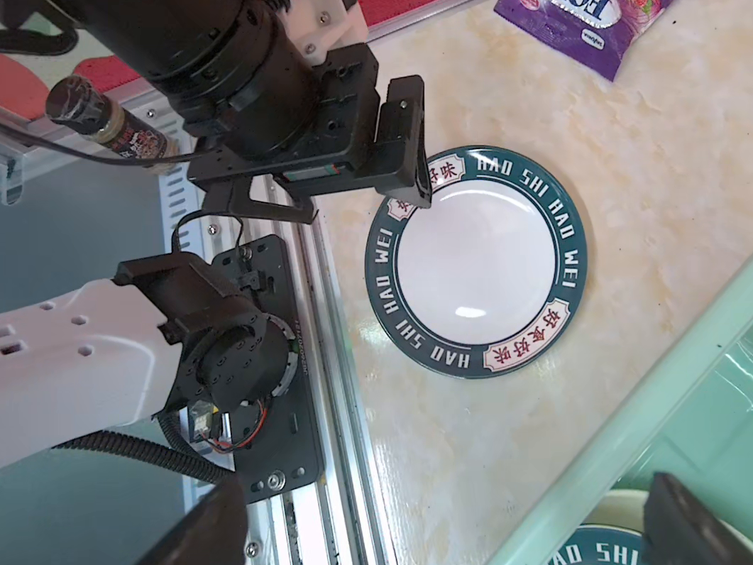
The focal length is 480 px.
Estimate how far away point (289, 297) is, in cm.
41.4
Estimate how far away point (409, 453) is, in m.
0.369
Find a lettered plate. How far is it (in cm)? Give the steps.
Pixel: (477, 268)
Edges: (393, 341), (563, 187)
Size in the image = sqrt((563 - 393)**2 + (341 - 187)**2) = 229 px
Actual size ~ 18.3 cm
Distance = focal length * actual size / size in the image = 480 * 18.3 / 229 = 38.4 cm
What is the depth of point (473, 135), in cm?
43.7
